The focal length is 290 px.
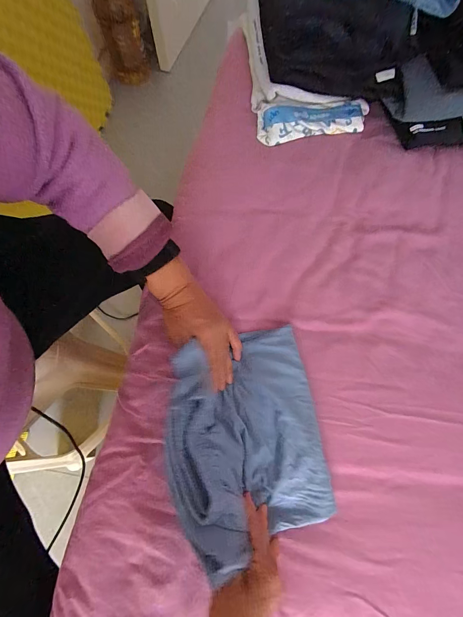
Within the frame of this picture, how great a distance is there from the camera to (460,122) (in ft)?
1.703

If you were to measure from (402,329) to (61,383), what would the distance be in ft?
1.854

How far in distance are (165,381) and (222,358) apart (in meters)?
0.088

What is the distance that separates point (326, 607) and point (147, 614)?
0.204 metres

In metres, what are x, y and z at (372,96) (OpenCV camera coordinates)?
(0.252, -0.379, 0.526)

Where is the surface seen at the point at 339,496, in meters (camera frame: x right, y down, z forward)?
(0.140, 0.244, 0.382)

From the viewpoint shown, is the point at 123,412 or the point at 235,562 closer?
the point at 235,562

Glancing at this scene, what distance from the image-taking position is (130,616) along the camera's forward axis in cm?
32.3

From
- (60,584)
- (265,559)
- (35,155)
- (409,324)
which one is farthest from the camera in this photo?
(409,324)

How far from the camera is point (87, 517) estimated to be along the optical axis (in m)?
0.367

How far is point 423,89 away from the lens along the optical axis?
0.503 meters

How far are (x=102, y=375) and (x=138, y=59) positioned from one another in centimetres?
145.6

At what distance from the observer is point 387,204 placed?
0.524m

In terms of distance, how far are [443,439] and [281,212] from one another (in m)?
0.411

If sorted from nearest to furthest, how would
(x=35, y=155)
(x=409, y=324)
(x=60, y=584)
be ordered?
(x=35, y=155), (x=60, y=584), (x=409, y=324)

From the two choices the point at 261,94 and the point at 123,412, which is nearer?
the point at 123,412

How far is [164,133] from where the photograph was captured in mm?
1422

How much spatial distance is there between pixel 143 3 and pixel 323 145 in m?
1.141

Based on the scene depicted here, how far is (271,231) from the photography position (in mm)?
489

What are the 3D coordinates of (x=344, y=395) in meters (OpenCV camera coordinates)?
(0.160, 0.123, 0.417)

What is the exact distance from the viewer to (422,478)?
1.284ft

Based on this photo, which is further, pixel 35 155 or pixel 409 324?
pixel 409 324

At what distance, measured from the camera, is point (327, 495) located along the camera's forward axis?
36.5 cm
